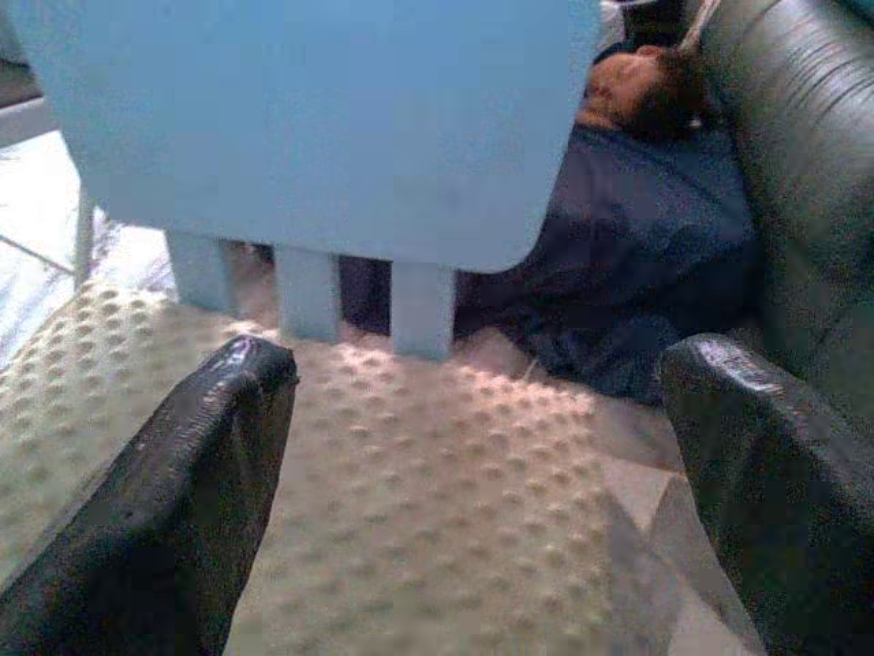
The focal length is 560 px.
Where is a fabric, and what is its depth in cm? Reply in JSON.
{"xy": [642, 260], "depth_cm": 81.1}
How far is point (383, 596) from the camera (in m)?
0.26
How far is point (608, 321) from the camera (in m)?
0.87
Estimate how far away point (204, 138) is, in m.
0.35
